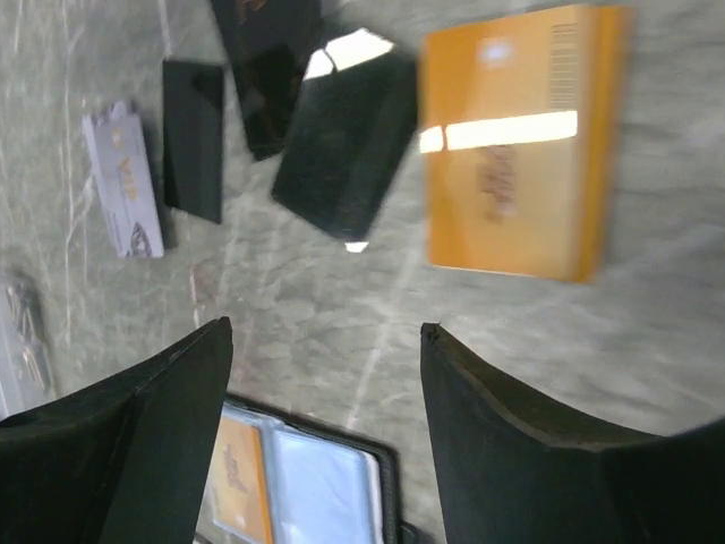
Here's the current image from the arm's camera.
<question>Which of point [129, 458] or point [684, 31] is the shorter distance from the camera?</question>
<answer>The closer one is point [129, 458].</answer>
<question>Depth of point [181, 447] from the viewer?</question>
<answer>I'd estimate 10.2 cm.</answer>
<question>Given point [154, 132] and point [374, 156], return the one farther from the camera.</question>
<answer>Point [154, 132] is deeper.</answer>
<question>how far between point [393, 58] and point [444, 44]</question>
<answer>It comes to 2.4 cm.</answer>
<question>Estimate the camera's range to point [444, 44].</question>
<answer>17.3 cm or so.</answer>
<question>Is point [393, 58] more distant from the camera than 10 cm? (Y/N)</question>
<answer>Y.</answer>
